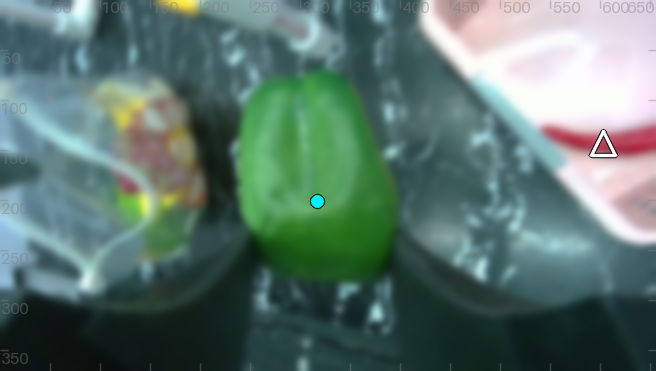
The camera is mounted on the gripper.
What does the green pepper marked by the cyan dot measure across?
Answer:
6.0cm
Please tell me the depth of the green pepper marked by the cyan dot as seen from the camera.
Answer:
12.3cm
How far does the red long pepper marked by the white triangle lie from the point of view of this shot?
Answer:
24.9cm
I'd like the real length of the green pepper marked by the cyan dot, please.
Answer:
8.4cm
